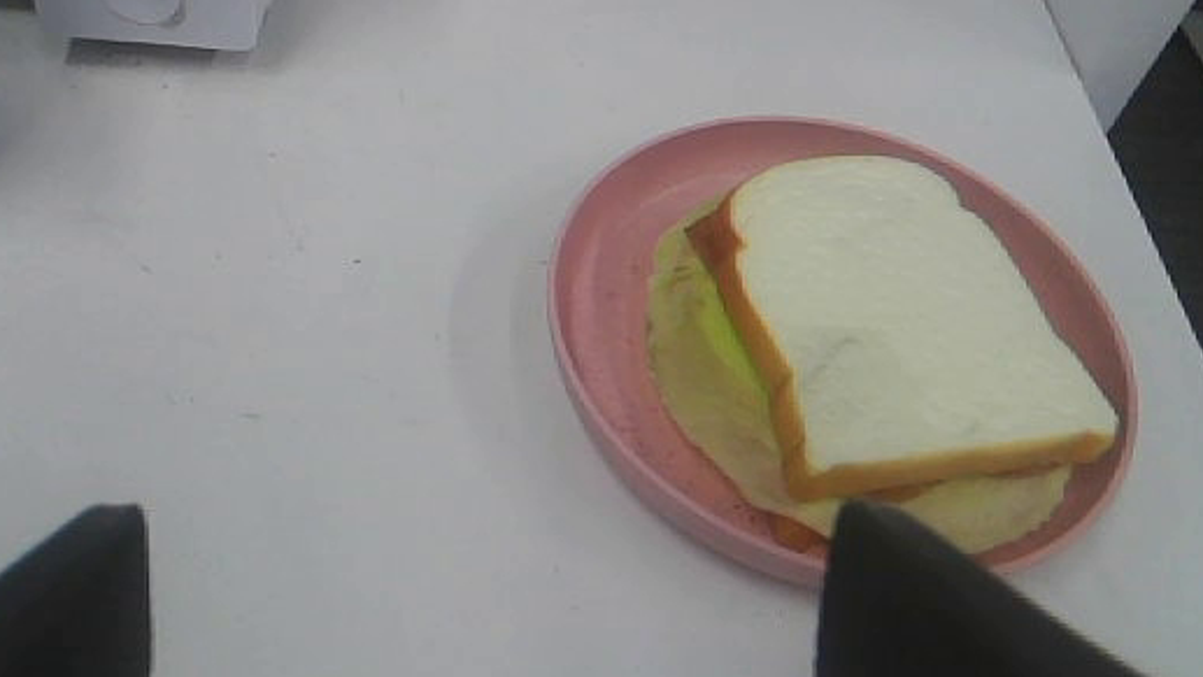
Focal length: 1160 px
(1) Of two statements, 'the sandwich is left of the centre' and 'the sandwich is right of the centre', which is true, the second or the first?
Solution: the second
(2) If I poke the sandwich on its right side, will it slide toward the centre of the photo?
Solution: yes
